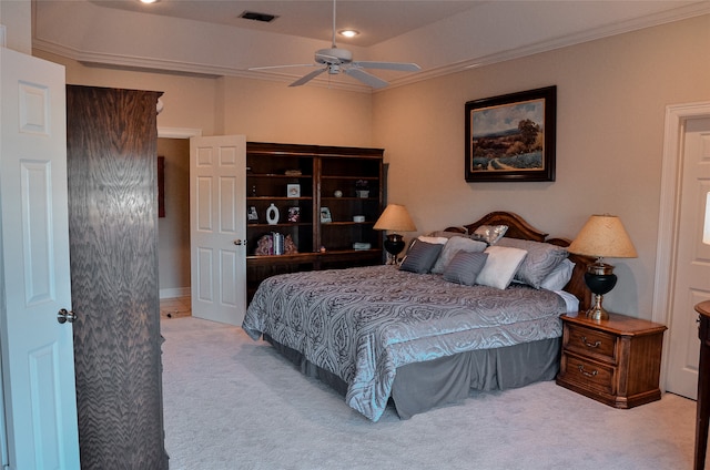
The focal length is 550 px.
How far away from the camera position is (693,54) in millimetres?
3869

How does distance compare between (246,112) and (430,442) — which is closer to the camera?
(430,442)

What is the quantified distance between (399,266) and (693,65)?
121 inches

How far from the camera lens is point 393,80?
6754mm

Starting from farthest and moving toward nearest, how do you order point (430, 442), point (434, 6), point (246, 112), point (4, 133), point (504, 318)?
1. point (246, 112)
2. point (434, 6)
3. point (504, 318)
4. point (430, 442)
5. point (4, 133)

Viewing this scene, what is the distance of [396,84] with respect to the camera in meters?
6.75

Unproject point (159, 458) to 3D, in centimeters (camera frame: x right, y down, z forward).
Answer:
(-100, 114, 282)

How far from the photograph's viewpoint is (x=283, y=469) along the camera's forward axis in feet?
9.72

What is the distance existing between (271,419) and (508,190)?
3.14 metres

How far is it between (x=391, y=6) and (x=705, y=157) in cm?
296

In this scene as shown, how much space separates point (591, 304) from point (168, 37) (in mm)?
4866

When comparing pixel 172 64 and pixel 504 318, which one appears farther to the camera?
pixel 172 64

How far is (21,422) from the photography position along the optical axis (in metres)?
2.30

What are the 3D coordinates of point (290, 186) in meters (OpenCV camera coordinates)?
(-0.76, -0.57, 6.50)

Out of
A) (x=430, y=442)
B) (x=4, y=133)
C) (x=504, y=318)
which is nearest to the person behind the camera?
(x=4, y=133)

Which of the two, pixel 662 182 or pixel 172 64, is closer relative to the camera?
pixel 662 182

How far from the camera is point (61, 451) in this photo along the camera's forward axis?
2.48m

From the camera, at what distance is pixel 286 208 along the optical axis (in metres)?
6.75

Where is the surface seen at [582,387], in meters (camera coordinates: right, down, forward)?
(1.67, 1.12, 4.05)

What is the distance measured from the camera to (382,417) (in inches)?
143

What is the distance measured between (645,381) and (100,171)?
148 inches

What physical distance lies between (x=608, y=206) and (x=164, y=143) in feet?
18.0

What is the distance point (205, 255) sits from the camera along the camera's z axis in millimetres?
6312
